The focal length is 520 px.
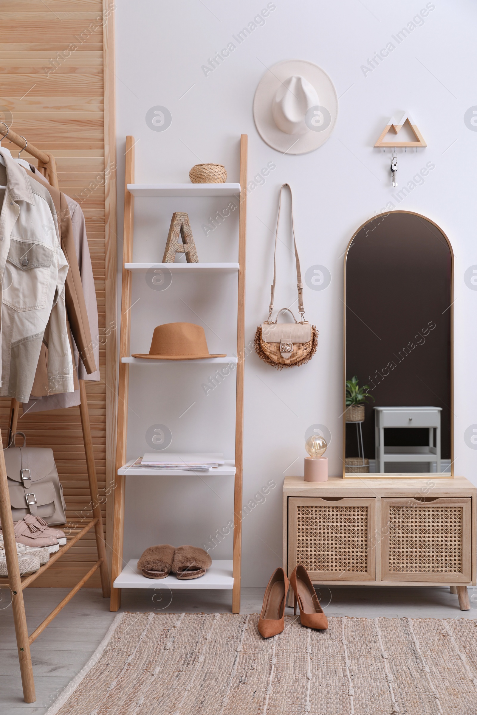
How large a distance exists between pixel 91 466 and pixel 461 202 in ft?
6.80

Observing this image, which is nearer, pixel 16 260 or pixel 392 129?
pixel 16 260

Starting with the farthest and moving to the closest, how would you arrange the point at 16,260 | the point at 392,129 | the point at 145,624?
the point at 392,129
the point at 145,624
the point at 16,260

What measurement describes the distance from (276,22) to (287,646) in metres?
2.65

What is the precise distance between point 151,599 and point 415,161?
7.61 feet

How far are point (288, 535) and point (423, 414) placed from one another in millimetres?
826

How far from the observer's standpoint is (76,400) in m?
2.12

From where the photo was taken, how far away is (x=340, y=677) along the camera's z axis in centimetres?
167

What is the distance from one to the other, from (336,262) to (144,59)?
4.31 ft

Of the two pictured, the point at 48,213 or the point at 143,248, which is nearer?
the point at 48,213

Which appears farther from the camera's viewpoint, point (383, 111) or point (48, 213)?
point (383, 111)

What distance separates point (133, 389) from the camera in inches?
96.6

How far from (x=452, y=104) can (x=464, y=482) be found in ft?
5.64

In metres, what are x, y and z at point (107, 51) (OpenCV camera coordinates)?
(-0.61, -1.42, 2.41)

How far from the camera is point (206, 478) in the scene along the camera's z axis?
2424 millimetres

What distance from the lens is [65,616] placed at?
2.14 meters

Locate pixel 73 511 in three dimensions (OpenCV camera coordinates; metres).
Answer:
(-0.78, 0.73, 2.46)

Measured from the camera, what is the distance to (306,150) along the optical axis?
94.7 inches

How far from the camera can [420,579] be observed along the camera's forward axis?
2146mm

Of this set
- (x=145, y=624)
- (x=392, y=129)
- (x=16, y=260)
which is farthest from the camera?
(x=392, y=129)

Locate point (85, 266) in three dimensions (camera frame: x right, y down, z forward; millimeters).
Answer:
(-647, -386, 2186)

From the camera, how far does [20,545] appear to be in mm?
1711

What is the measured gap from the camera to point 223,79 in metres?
2.42
